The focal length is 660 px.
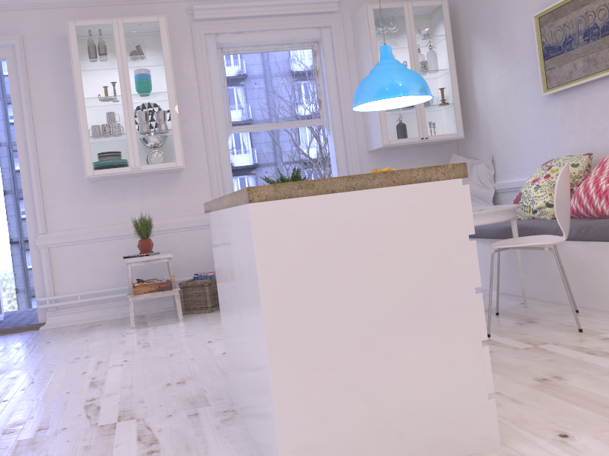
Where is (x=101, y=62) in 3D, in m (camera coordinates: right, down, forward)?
(-1.69, -1.38, 5.37)

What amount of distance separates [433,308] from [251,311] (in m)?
0.53

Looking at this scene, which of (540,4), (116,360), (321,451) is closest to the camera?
(321,451)

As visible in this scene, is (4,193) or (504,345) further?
(4,193)

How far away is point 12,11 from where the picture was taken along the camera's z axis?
5.56m

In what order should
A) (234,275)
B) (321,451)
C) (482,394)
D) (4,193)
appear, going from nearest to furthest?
1. (321,451)
2. (482,394)
3. (234,275)
4. (4,193)

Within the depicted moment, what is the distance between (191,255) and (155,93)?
1.48m

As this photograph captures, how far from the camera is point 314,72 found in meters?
6.40

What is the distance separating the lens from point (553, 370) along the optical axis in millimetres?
2687

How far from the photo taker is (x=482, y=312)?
6.38ft

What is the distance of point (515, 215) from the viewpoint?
3.96 meters

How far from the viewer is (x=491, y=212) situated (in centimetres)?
372

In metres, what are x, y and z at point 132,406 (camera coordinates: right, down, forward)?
(-0.75, 0.78, 2.85)

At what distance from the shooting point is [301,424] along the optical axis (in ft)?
5.93

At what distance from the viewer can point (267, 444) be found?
197 centimetres

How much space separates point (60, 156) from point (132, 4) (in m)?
1.52

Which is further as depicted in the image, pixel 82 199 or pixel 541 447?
pixel 82 199

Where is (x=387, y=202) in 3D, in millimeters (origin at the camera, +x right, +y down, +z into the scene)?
(233, -73, 1872)

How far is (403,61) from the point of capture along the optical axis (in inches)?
238

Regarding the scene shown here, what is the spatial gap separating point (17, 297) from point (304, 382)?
7889 millimetres

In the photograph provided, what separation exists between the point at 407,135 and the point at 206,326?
8.58ft

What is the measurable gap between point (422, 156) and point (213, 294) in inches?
99.4

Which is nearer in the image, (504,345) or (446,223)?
(446,223)
